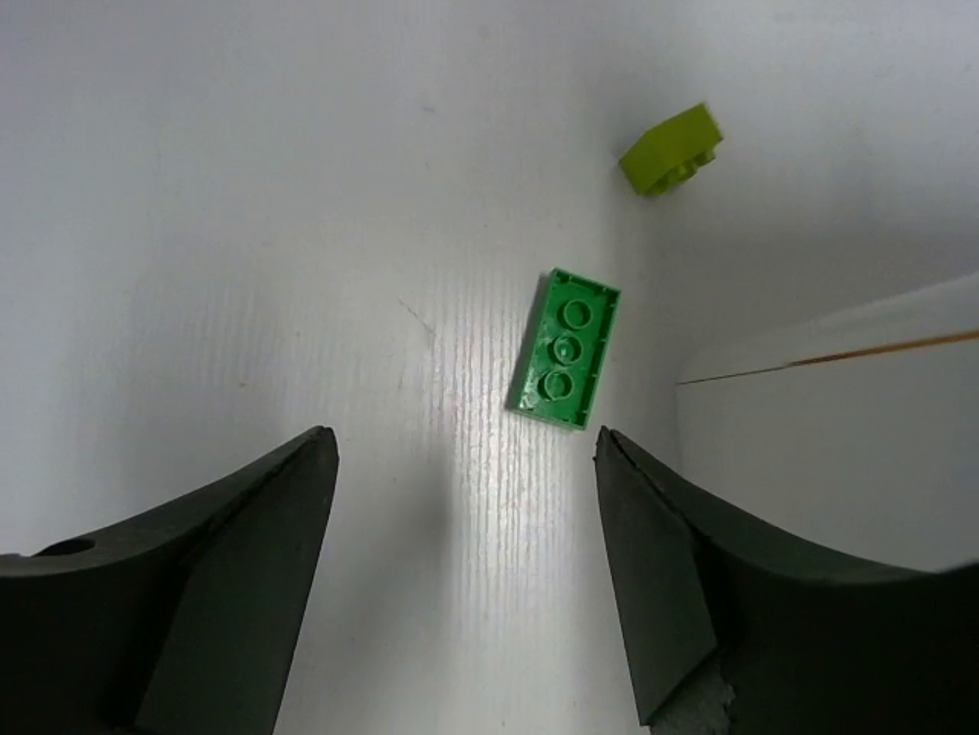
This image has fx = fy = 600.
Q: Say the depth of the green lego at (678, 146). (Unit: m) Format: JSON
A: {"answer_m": 0.26}
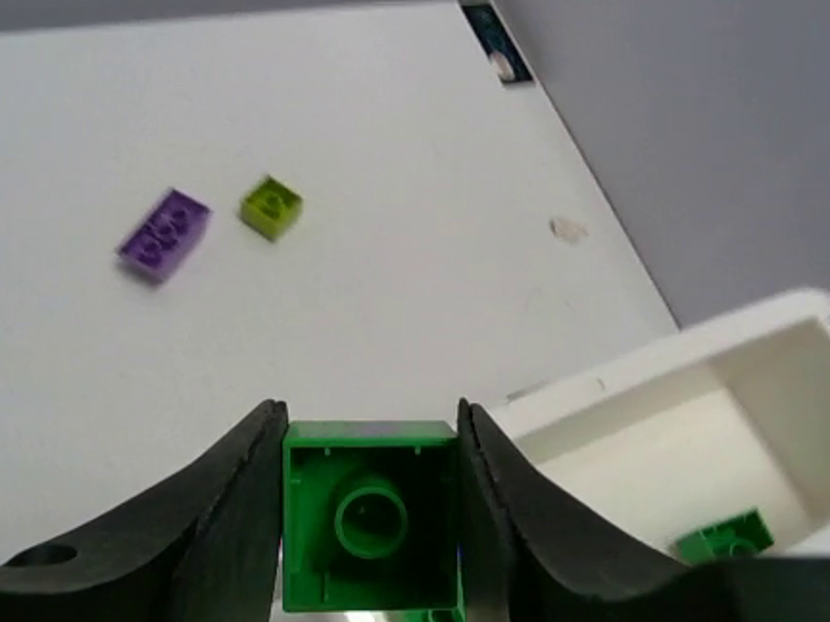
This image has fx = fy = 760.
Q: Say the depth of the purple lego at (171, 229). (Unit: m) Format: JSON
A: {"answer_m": 0.50}
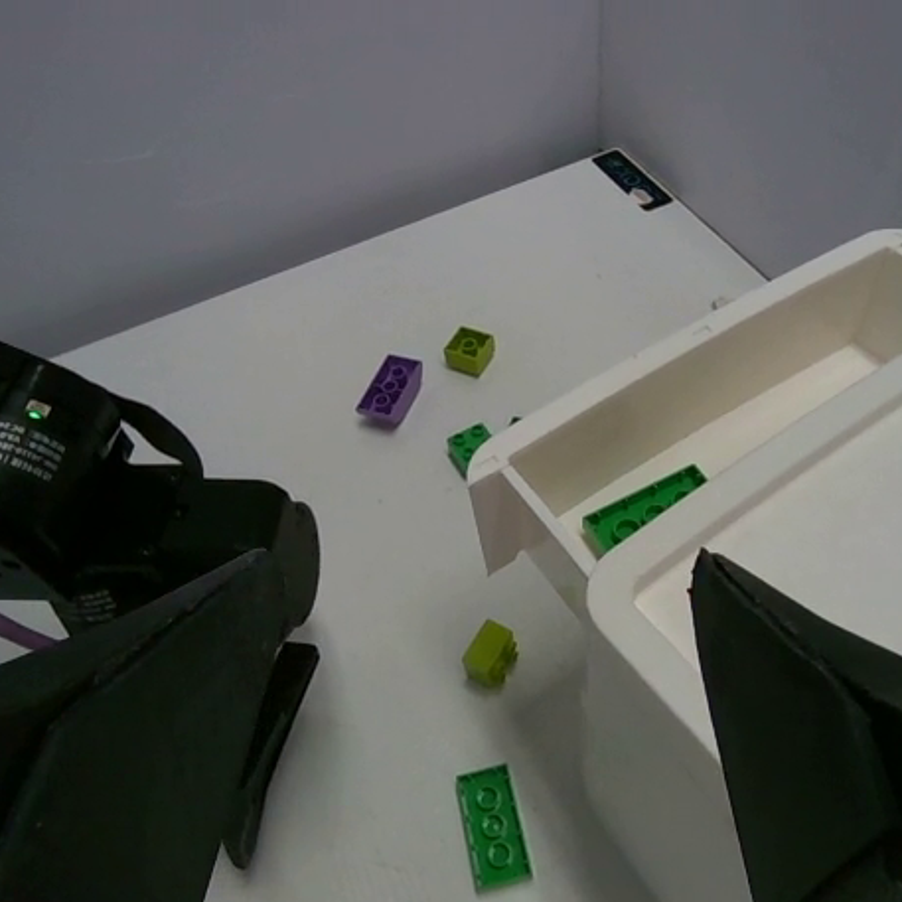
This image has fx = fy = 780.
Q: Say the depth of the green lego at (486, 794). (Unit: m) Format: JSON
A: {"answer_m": 0.46}
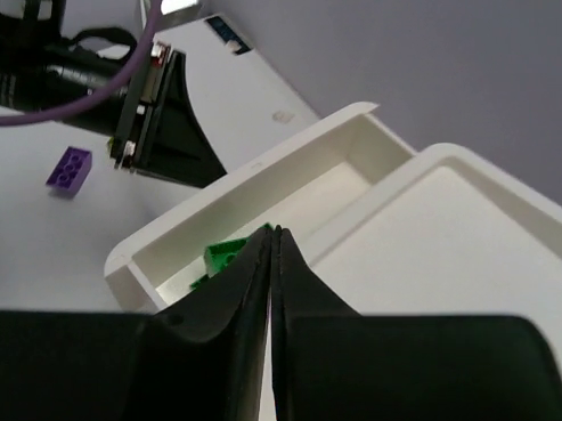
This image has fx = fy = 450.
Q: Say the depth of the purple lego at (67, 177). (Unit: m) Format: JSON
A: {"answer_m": 0.56}
